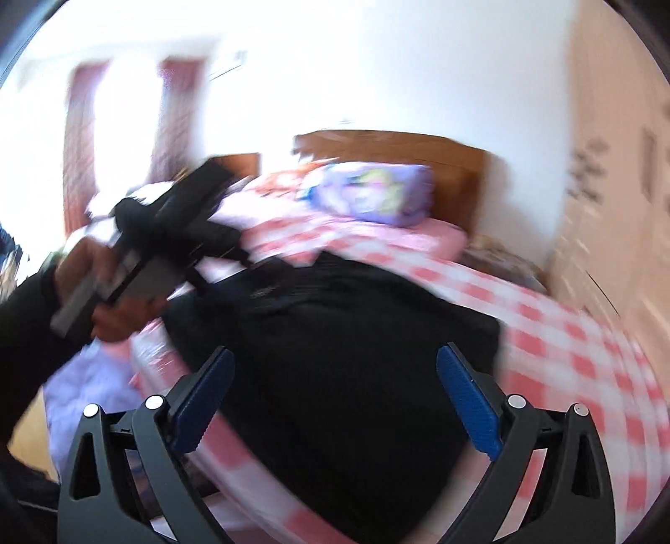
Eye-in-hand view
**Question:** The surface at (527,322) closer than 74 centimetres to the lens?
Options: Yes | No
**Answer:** Yes

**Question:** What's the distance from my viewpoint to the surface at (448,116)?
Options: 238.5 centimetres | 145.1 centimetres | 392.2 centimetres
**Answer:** 145.1 centimetres

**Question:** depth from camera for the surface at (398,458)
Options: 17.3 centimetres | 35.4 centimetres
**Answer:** 17.3 centimetres

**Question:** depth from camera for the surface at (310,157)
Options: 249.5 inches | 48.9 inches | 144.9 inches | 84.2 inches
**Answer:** 84.2 inches

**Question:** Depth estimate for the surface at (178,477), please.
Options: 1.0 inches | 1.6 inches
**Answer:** 1.6 inches

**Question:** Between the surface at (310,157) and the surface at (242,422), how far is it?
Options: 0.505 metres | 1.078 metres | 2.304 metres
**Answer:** 2.304 metres

